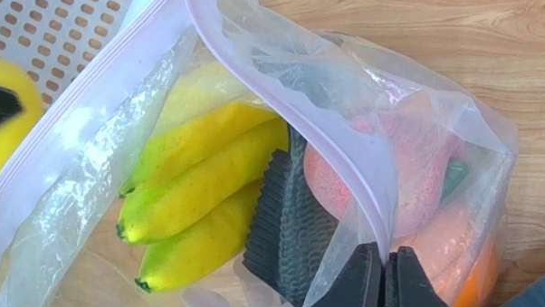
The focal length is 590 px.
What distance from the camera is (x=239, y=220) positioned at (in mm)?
294

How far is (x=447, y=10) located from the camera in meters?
0.367

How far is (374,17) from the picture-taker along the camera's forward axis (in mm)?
380

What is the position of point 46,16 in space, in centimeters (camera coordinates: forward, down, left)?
(43.6, -9.2, 14.9)

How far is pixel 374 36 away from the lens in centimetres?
37.9

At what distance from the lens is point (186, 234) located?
280 mm

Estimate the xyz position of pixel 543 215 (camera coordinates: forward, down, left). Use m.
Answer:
(0.341, 0.039, -0.169)

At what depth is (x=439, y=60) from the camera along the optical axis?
366 millimetres

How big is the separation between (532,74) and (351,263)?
0.911ft

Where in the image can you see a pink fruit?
[408, 159]

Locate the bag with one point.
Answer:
(82,167)

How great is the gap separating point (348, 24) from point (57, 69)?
0.654 ft

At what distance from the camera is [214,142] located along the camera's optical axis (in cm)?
27.3

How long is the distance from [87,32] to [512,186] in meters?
0.301

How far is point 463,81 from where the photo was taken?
0.361 metres
